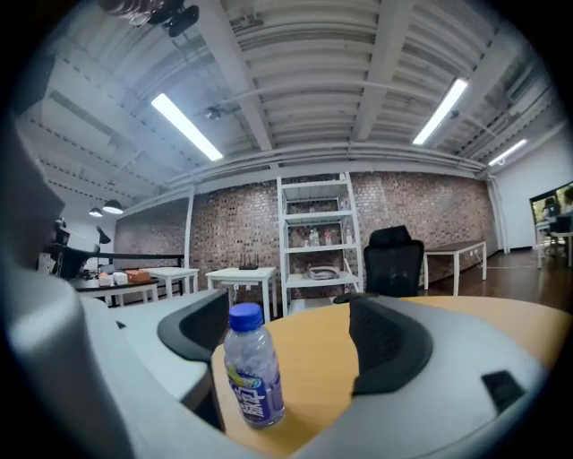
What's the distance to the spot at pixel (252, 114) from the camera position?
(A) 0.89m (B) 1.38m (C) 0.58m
(B) 1.38m

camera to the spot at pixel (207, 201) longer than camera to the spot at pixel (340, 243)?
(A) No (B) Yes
(B) Yes

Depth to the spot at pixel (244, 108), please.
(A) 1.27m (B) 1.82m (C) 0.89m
(A) 1.27m

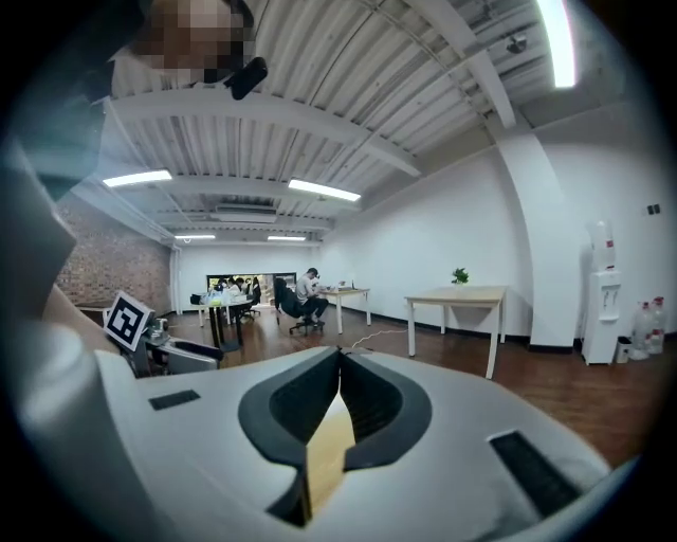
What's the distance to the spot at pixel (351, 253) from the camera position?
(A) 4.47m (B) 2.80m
(A) 4.47m

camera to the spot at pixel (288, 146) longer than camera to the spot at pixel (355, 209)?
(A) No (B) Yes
(A) No

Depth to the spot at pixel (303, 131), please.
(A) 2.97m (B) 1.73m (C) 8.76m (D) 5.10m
(B) 1.73m

